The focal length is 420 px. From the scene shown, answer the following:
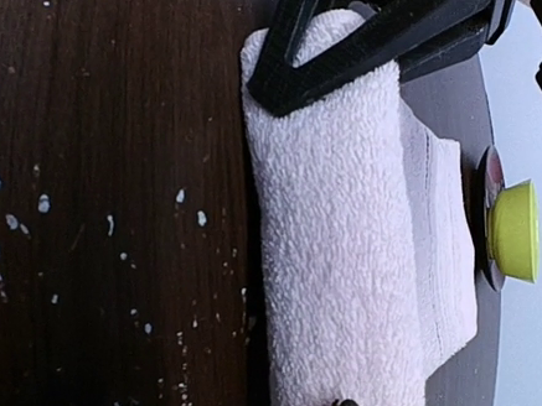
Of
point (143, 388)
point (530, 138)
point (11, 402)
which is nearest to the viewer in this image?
point (11, 402)

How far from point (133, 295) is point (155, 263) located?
11 millimetres

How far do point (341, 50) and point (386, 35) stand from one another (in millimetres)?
14

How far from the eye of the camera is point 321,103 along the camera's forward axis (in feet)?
0.412

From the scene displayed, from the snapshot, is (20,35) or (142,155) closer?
(20,35)

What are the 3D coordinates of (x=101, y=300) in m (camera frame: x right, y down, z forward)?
(-0.041, 0.024, 0.095)

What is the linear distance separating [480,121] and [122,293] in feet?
1.615

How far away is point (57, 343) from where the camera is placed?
85mm

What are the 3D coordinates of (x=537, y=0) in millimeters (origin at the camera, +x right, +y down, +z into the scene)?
(86, -63, 105)

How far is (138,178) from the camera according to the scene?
106mm

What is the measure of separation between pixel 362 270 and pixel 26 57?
10.2 cm

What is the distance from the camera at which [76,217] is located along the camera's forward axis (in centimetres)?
9.2

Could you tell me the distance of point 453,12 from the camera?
0.103 m

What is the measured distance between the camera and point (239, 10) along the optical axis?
0.469 feet

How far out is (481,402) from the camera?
44.7cm

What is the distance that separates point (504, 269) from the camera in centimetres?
39.9

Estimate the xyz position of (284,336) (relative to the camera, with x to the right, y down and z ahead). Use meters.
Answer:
(0.004, 0.038, 0.116)

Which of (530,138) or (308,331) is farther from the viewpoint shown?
(530,138)

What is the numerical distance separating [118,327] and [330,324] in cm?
5.6

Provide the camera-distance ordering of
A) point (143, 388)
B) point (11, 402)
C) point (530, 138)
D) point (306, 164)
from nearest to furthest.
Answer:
1. point (11, 402)
2. point (143, 388)
3. point (306, 164)
4. point (530, 138)

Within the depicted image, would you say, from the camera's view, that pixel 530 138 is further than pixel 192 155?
Yes

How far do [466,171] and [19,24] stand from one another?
1.293 feet

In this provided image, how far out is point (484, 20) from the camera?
0.121 m
